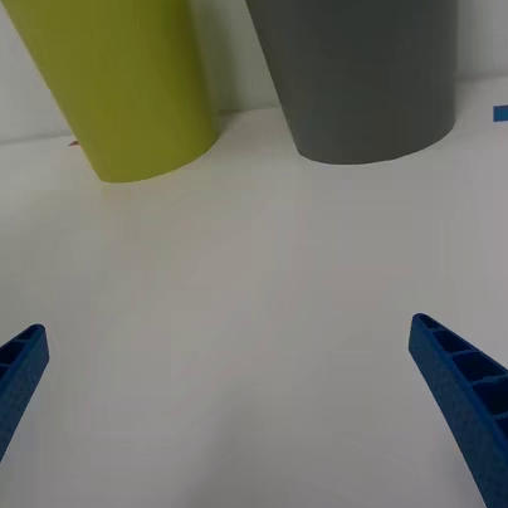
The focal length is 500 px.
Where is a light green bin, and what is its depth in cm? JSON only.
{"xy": [126, 71], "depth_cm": 48.7}
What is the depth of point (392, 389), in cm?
23.2
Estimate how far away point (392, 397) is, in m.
0.228
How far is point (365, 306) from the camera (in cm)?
28.6
